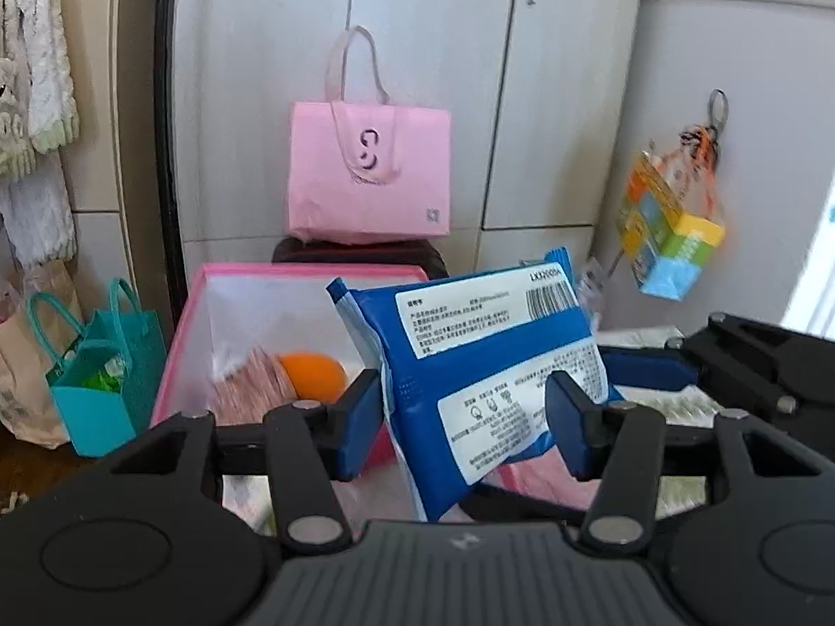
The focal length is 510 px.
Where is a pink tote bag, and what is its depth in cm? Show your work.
Position in the image: (366, 168)
Edge pixels: (291, 135), (449, 135)
Size in the image = 449 - 291 = 158 px
True size ~ 31.0 cm
Depth = focal length * true size / size in the image = 510 * 31.0 / 158 = 100.1 cm
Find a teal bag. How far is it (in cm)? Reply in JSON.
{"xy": [103, 419], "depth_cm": 75.1}
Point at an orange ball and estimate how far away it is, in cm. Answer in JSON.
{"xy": [317, 376], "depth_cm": 35.9}
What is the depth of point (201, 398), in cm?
37.5
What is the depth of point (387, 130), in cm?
97.0
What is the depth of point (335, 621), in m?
0.044
